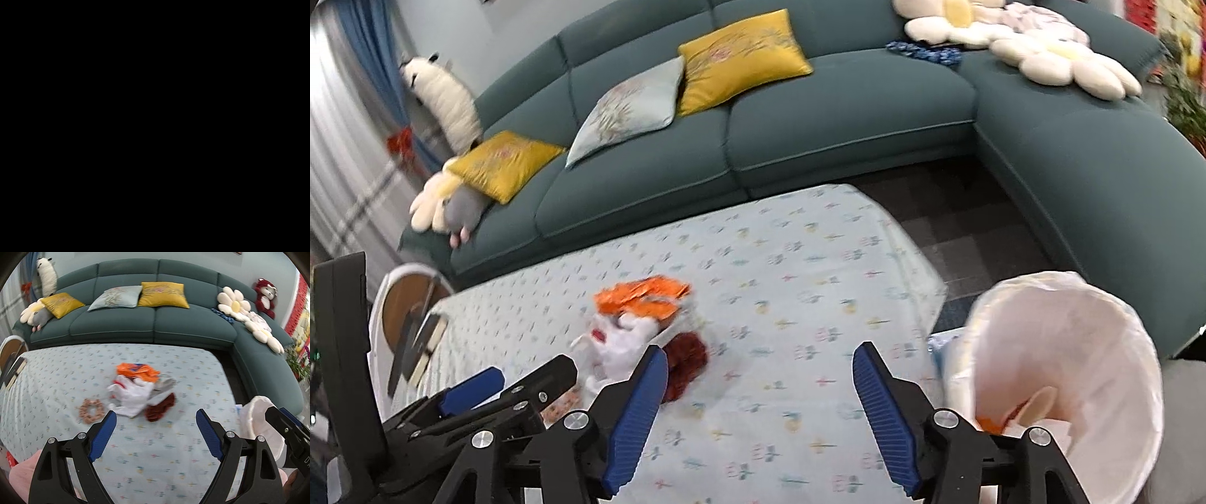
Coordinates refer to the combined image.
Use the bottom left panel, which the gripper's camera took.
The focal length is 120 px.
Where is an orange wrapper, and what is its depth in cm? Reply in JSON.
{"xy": [137, 370], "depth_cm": 32.0}
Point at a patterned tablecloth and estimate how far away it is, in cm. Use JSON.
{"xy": [155, 455], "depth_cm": 23.0}
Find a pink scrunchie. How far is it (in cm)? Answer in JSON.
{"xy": [90, 411], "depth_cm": 28.2}
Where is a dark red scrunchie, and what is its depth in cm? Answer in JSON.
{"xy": [161, 407], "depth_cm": 27.2}
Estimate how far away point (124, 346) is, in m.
0.46
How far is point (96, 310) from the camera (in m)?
0.79
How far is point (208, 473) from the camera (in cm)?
19.8
